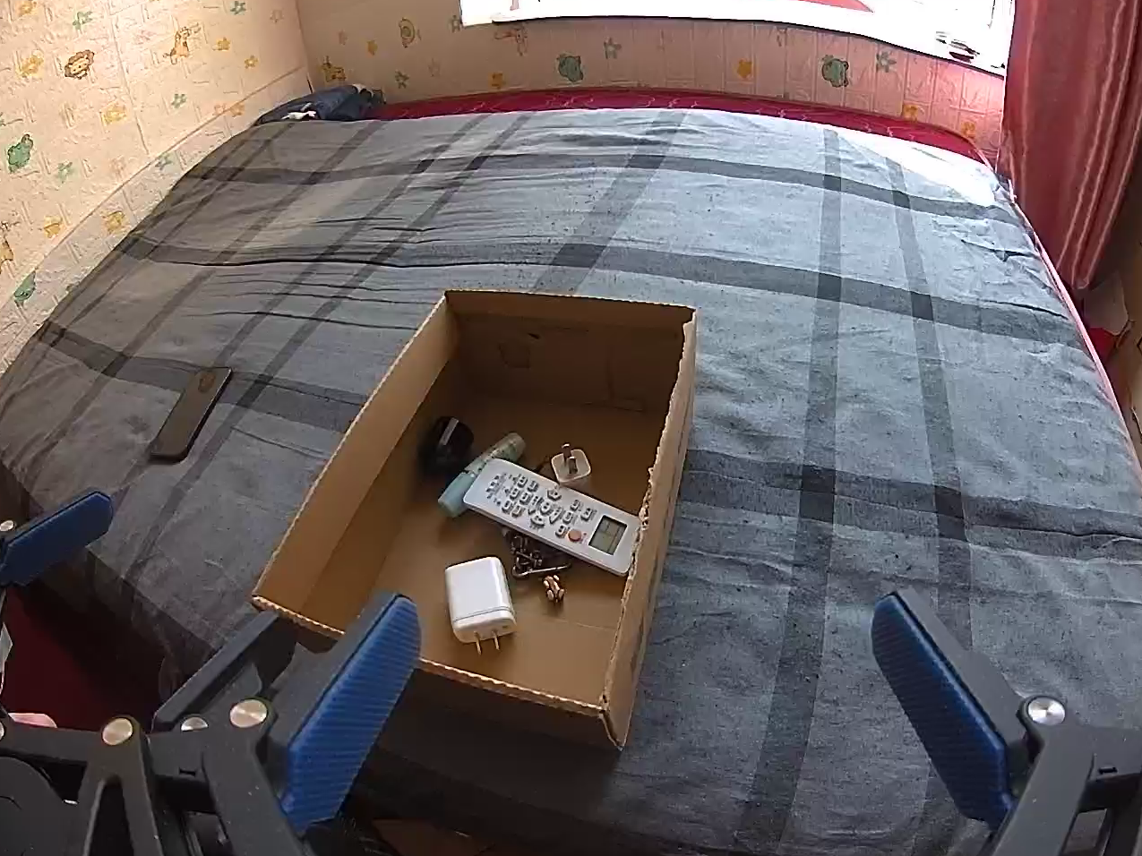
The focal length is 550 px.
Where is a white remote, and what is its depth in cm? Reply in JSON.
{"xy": [553, 514], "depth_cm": 39.1}
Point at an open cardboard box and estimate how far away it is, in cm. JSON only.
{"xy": [661, 478], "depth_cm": 32.1}
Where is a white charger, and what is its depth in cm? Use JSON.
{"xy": [479, 599], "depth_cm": 34.3}
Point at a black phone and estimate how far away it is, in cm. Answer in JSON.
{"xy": [191, 413], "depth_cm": 49.7}
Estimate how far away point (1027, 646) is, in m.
0.317
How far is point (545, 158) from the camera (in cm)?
86.1
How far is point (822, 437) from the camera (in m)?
0.462
